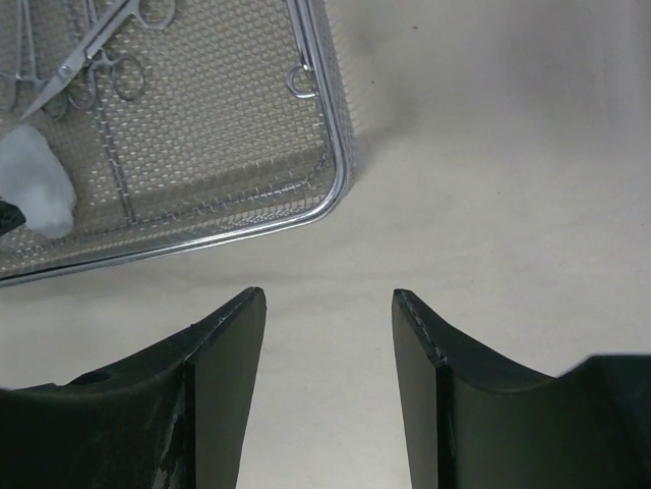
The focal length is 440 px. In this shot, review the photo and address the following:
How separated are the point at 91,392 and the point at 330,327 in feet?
0.78

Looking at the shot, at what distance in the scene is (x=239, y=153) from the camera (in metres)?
0.29

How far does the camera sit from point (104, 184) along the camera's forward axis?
321 millimetres

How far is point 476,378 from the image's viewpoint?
72 millimetres

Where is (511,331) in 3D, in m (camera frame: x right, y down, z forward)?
(0.113, 0.053, 0.262)

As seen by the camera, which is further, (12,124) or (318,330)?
(12,124)

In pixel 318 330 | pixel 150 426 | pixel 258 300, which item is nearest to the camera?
pixel 150 426

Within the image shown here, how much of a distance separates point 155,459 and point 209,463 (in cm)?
2.8

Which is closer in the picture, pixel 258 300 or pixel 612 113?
pixel 258 300

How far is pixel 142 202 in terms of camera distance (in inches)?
12.43

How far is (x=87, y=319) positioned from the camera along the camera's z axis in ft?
1.14

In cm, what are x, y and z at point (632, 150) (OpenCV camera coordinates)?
(16.4, -5.0, 22.6)

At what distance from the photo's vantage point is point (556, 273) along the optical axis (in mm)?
249

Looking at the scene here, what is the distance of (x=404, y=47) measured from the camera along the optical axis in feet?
0.81

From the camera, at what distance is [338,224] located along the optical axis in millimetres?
279

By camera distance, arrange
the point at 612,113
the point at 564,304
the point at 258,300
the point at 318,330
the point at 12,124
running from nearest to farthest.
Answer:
the point at 258,300 → the point at 612,113 → the point at 564,304 → the point at 318,330 → the point at 12,124

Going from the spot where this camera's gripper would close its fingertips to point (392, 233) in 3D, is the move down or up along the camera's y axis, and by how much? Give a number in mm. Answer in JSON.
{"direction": "up", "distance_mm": 25}

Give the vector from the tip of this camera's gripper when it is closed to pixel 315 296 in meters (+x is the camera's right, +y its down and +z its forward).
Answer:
(-0.007, 0.017, 0.144)

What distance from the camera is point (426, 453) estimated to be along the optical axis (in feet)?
0.28

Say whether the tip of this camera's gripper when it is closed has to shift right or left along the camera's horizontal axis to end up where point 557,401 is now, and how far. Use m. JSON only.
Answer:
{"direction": "right", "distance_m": 0.020}

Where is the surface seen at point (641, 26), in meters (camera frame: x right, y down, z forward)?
(0.161, -0.111, 0.214)

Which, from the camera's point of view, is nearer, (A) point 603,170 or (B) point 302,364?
(A) point 603,170

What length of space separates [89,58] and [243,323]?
0.27 meters

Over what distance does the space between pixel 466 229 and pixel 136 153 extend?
0.23 metres

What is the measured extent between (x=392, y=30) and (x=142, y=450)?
248mm

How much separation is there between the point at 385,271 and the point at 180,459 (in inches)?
8.37

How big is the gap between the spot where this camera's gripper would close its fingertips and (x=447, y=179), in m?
0.14
